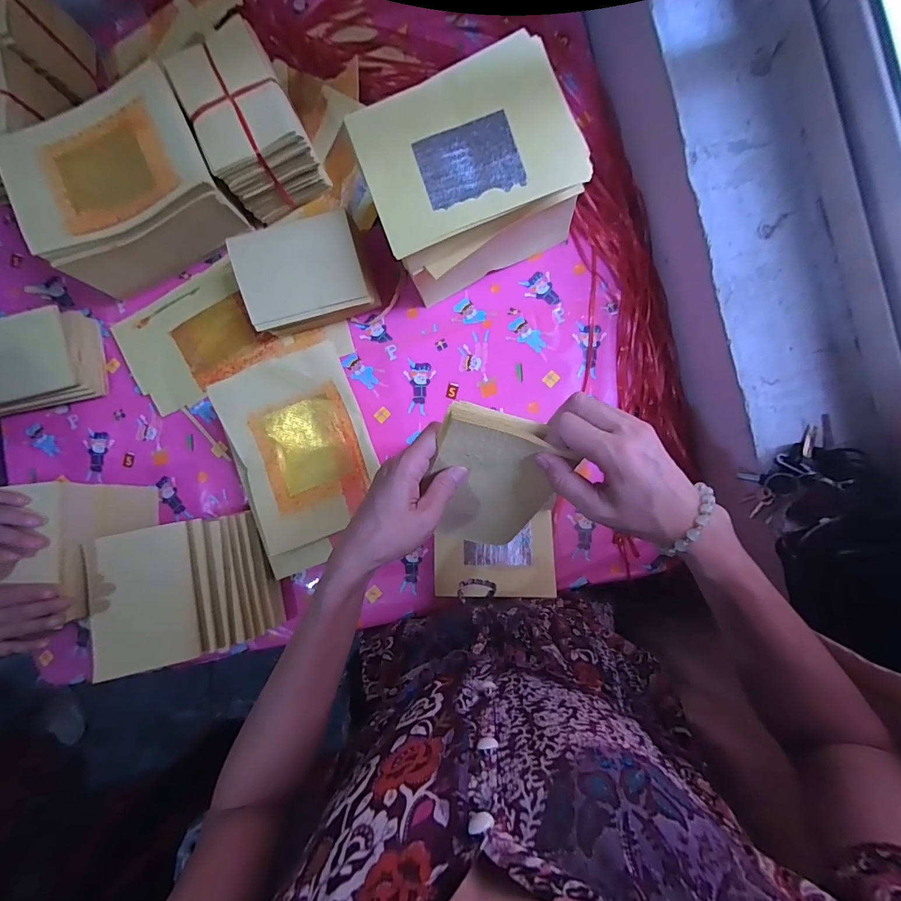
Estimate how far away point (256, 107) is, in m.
0.530
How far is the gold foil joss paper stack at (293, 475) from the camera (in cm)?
54.1
